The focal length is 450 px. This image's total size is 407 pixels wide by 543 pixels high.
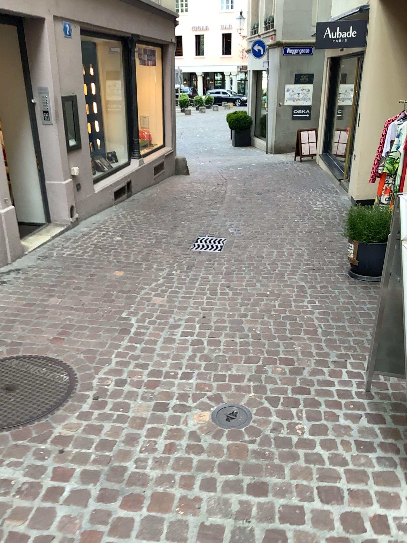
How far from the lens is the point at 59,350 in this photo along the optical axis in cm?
306

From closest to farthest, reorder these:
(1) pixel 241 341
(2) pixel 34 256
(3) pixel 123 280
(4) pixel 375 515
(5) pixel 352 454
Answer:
(4) pixel 375 515, (5) pixel 352 454, (1) pixel 241 341, (3) pixel 123 280, (2) pixel 34 256

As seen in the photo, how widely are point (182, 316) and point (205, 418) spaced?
1.30 metres

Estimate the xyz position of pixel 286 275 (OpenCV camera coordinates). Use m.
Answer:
(0.81, 0.10, 4.38)

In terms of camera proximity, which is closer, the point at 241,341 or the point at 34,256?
the point at 241,341

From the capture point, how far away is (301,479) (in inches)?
76.3

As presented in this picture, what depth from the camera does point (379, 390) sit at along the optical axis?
2510 mm

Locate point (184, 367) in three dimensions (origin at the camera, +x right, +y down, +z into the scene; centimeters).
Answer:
(-12, 65, 288)

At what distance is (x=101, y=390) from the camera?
8.62ft

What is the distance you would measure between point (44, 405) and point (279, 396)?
1.30m

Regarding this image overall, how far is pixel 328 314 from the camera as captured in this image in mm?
3551

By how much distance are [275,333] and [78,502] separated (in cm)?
183

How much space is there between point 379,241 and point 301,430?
2.38 metres

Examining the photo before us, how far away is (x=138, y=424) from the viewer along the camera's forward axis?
234 centimetres

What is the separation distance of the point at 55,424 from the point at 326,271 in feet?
9.78

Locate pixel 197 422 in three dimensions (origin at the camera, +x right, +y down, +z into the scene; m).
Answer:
(-0.03, 0.81, 2.35)

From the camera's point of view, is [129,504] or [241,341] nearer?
[129,504]

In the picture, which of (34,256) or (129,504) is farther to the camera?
(34,256)

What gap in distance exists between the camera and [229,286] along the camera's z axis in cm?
420

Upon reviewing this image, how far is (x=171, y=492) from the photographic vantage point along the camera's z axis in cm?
190

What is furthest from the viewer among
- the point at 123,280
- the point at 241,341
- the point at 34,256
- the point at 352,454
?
the point at 34,256

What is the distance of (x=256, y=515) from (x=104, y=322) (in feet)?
6.63

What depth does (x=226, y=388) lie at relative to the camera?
2.64 metres
